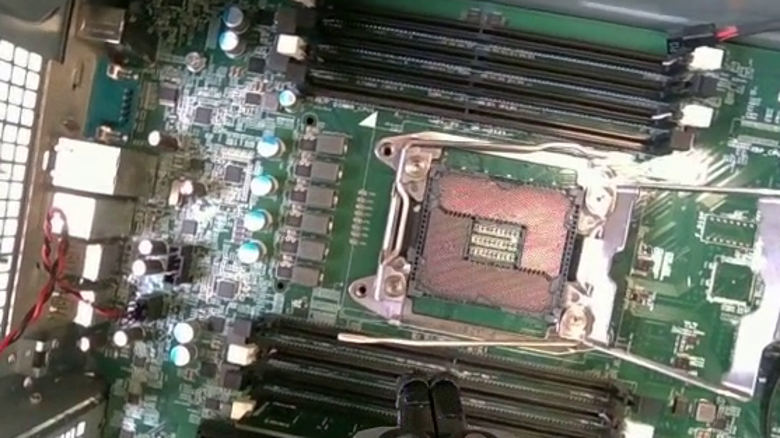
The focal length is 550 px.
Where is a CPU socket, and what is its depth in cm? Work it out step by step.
Pixel: (486, 246)
Edges: (476, 337), (507, 144)
Size in the image = √((507 − 476)² + (337 − 144)²) = 195 px
Physical size ≈ 7.5 cm
Depth = focal length × physical size / size in the image = 550 × 7.5 / 195 = 21.2 cm
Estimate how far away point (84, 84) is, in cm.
20.5
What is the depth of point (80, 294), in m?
0.208
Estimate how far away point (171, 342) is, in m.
0.223
